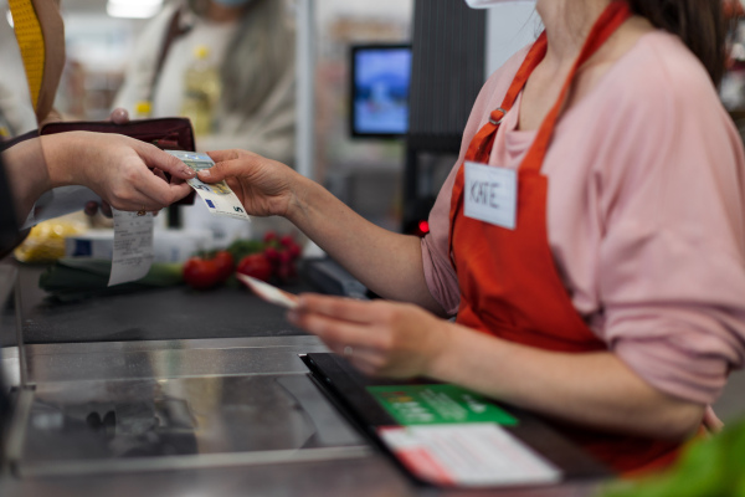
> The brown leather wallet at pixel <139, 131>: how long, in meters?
0.19
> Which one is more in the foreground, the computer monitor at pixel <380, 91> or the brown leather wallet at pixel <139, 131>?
brown leather wallet
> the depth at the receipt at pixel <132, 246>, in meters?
1.47
